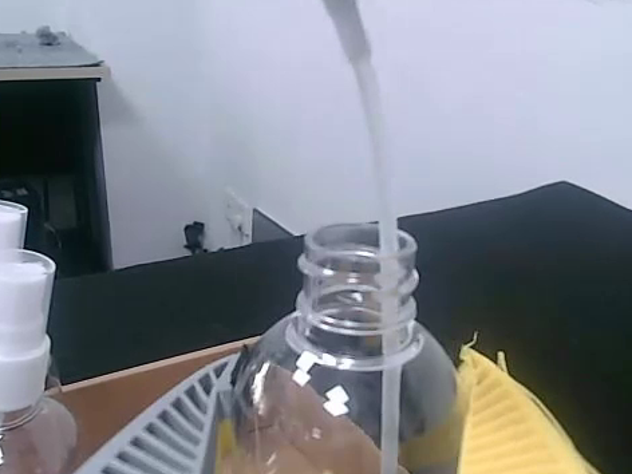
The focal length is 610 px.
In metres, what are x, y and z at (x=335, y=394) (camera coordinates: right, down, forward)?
(0.003, 0.027, 0.104)

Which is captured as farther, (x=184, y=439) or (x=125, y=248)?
(x=125, y=248)

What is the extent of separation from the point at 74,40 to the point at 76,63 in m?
0.25

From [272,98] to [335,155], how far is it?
0.26 m

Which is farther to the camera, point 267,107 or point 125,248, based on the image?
point 125,248

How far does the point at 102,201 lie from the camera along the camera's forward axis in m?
1.78

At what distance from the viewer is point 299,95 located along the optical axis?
1.26 m

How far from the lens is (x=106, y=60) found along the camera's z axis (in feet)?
5.76

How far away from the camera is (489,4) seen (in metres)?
0.82

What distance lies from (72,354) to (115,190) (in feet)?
4.91

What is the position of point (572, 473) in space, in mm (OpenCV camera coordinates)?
(36, 33, 84)

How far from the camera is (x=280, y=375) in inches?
4.25

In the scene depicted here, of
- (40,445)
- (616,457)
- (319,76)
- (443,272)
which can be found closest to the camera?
(40,445)

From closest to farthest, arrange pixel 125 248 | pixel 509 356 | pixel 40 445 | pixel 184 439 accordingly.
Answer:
pixel 184 439 < pixel 40 445 < pixel 509 356 < pixel 125 248

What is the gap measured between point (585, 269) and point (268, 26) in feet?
3.18

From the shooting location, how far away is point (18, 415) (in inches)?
6.76

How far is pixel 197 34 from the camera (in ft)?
5.35

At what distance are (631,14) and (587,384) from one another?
464 millimetres

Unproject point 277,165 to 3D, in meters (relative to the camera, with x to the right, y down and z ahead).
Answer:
(-0.087, -0.164, 1.404)

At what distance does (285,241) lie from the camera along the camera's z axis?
1.846 ft

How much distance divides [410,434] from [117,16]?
1.80 metres

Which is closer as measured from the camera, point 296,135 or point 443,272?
point 443,272

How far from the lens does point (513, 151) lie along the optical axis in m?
0.83
